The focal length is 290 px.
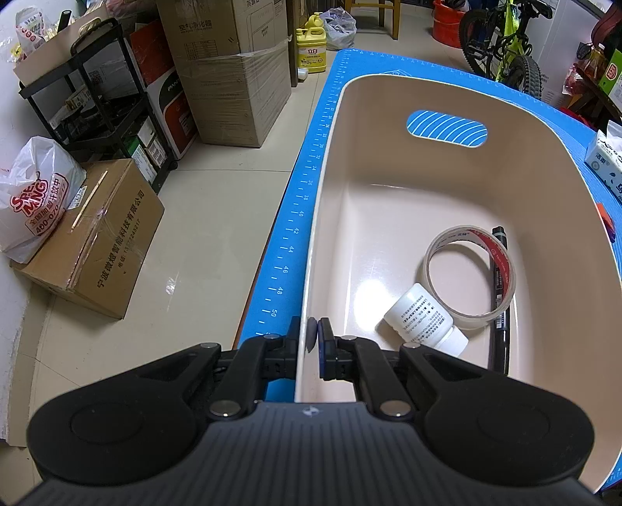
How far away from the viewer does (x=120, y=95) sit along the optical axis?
2.230ft

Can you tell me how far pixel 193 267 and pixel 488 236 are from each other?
727 millimetres

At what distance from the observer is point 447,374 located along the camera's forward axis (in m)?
0.07

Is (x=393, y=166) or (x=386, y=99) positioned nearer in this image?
(x=386, y=99)

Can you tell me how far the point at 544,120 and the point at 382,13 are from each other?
195.7cm

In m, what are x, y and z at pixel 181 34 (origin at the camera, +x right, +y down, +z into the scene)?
(-0.370, -0.626, 0.588)

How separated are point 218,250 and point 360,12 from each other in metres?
2.37

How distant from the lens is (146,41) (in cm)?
56.9

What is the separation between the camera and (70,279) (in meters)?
0.49

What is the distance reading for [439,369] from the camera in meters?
0.07

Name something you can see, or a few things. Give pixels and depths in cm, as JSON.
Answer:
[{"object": "beige bin", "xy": [439, 97], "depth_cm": 20.4}, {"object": "white bottle", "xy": [422, 320], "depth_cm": 18.8}]

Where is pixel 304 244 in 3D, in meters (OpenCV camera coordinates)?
(-0.006, -0.009, 0.251)

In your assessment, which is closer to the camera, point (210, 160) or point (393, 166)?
point (393, 166)

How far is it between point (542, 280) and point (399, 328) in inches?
5.95

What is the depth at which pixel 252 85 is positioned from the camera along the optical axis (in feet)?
2.53

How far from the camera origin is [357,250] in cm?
25.5

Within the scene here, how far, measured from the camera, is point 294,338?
111 millimetres

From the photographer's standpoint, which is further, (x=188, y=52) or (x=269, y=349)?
(x=188, y=52)
